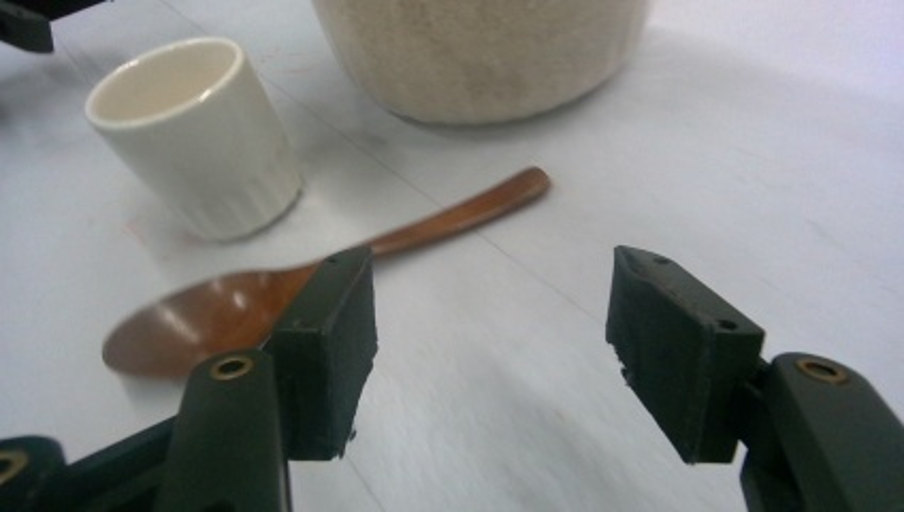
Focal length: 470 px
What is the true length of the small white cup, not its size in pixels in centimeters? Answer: Somewhere around 8.7 cm.
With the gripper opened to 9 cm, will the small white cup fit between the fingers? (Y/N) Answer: Y
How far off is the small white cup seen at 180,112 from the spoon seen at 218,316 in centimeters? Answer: Roughly 7.7 cm in a straight line.
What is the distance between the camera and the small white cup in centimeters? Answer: 16.3 cm.
